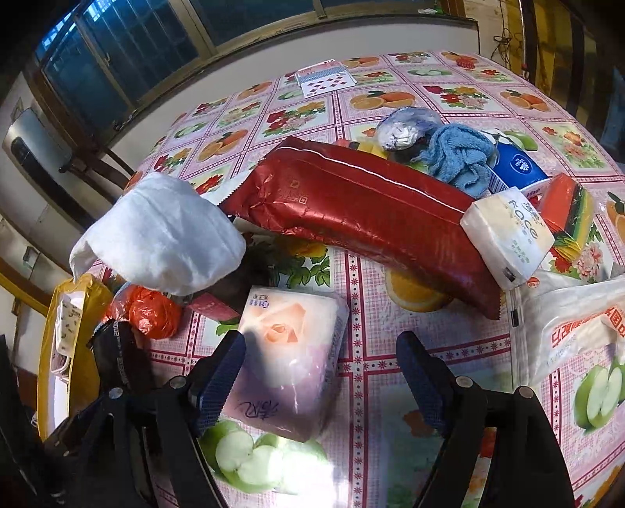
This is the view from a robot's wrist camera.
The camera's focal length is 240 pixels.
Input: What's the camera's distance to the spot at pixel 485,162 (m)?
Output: It's roughly 0.137 metres from the lens.
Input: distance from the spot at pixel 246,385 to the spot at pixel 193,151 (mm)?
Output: 398 millimetres or so.
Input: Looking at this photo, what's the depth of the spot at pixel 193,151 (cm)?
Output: I'd say 34.3 centimetres.
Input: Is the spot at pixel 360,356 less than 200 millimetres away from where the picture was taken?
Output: Yes
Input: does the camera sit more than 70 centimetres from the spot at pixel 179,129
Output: No
